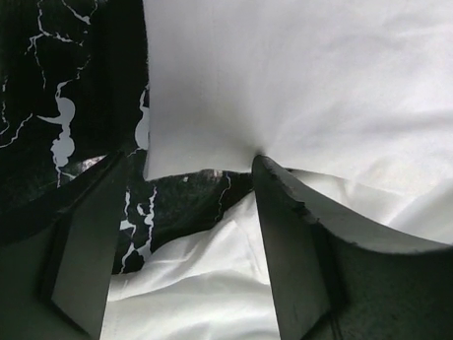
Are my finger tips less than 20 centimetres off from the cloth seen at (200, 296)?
Yes.
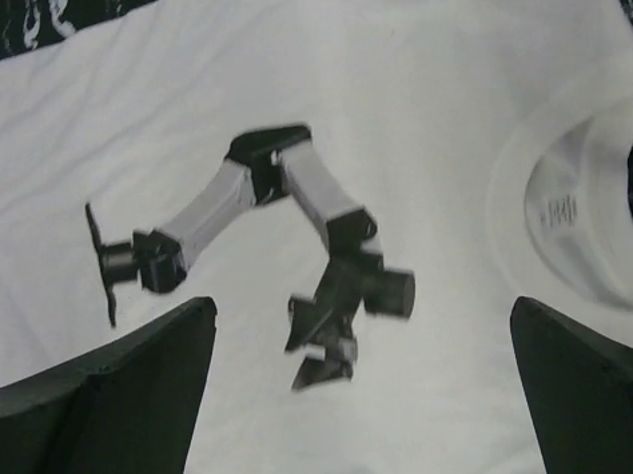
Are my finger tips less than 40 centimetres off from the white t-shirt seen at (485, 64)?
Yes.
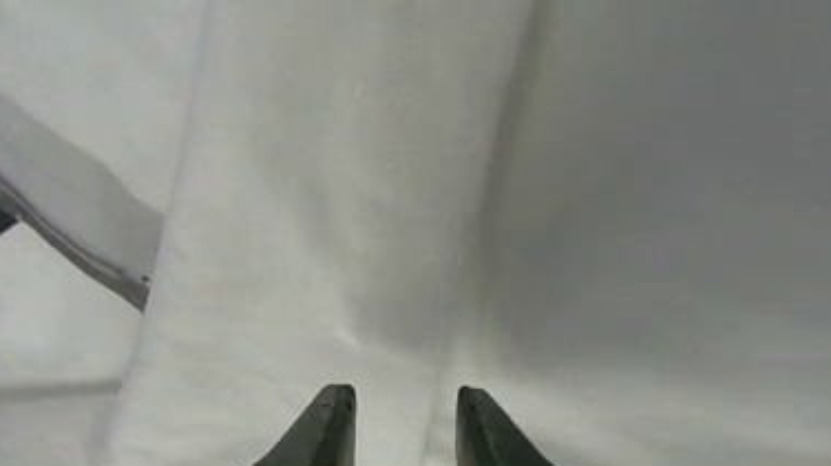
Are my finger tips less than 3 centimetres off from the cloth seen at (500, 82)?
No.
